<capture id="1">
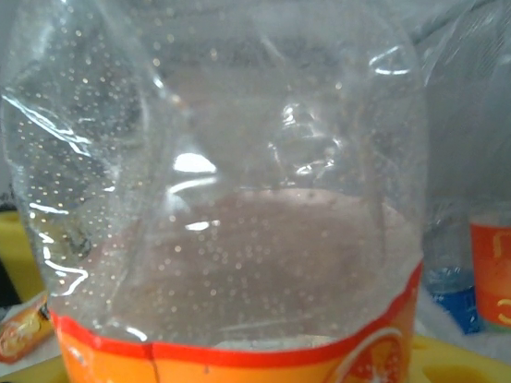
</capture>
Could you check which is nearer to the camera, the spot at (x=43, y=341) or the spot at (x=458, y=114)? The spot at (x=458, y=114)
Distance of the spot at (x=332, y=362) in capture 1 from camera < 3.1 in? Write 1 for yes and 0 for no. 1
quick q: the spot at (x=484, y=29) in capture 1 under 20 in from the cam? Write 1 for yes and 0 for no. 1
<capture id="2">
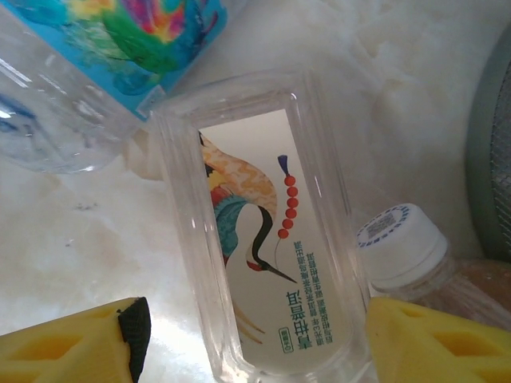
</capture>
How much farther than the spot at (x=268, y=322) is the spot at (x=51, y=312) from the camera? About 2.4 in
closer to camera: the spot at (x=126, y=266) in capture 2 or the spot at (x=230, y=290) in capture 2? The spot at (x=230, y=290) in capture 2
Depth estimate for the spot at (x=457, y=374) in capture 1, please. About 2.7 in
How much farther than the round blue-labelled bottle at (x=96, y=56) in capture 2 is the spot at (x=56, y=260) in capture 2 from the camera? About 2.5 in
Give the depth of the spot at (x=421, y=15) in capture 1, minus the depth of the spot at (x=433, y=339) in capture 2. 6.9 in
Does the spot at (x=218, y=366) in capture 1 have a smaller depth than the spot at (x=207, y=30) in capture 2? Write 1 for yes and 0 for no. 1
